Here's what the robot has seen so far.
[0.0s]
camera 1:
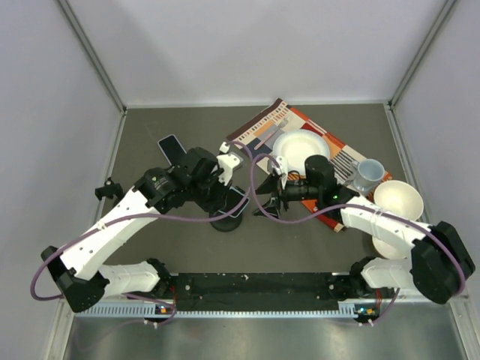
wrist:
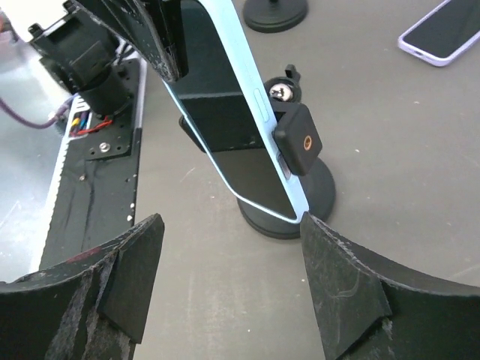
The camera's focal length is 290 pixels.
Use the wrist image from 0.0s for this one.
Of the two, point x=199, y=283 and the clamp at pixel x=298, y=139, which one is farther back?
Point x=199, y=283

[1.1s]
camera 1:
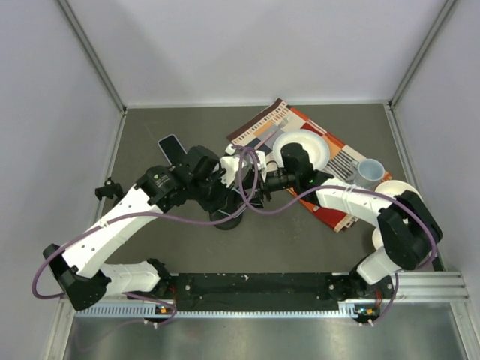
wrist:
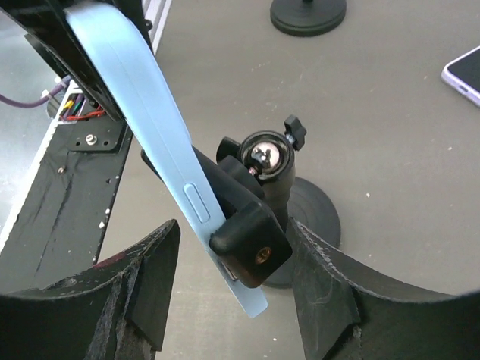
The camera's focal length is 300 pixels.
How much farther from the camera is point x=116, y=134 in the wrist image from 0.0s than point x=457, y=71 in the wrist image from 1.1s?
7.8cm

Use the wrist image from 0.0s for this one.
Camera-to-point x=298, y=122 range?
About 14.6cm

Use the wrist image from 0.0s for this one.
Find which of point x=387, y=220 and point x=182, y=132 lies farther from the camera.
Point x=182, y=132

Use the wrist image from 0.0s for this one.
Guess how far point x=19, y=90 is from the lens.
About 53.3cm

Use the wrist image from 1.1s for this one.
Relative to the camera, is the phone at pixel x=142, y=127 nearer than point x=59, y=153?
Yes

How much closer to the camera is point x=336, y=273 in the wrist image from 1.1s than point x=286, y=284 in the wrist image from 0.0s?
22.1cm

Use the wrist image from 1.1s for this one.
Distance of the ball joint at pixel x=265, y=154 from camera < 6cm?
No

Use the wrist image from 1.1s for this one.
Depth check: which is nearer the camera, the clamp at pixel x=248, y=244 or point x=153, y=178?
The clamp at pixel x=248, y=244

